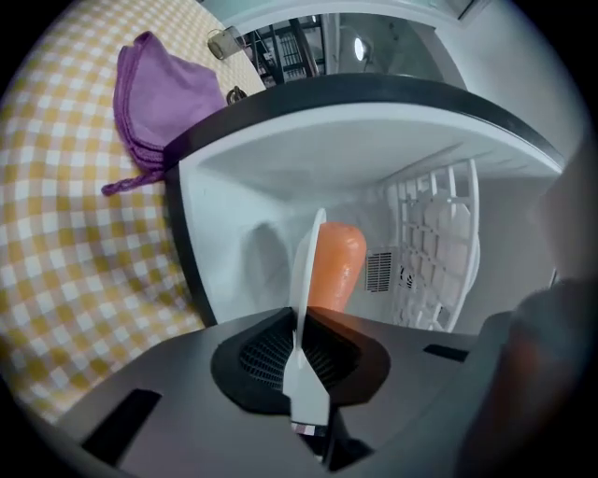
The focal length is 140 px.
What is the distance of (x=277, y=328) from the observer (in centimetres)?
8.1

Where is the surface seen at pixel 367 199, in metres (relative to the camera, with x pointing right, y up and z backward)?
(0.115, 0.064, -0.214)

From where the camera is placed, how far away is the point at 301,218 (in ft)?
0.778

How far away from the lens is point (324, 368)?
6.6cm

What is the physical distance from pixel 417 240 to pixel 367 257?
0.091m

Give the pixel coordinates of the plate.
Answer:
(306, 271)

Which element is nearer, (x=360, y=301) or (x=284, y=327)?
(x=284, y=327)

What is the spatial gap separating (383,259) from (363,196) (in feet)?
0.387

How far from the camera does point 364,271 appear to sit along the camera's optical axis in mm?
244

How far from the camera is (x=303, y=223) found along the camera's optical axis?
23.9 centimetres

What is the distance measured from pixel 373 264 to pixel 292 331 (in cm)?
20.1

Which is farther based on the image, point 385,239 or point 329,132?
point 385,239

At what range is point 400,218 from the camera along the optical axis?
0.202 m

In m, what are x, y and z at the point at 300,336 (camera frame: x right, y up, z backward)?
(0.002, -0.075, -0.094)

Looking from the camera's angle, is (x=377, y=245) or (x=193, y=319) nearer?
(x=193, y=319)

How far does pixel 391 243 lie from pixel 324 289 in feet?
0.613

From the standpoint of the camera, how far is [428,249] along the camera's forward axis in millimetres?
138

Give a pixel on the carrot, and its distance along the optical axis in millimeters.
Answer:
(334,265), 102 millimeters

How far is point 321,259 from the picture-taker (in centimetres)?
10.4
